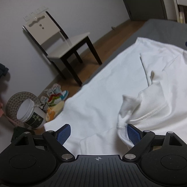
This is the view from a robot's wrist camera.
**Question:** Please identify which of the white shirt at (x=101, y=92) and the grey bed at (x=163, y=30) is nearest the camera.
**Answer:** The white shirt

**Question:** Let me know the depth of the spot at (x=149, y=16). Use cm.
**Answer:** 155.2cm

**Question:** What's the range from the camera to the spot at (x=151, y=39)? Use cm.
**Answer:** 35.9cm

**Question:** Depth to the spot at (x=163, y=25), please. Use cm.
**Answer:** 41.8cm

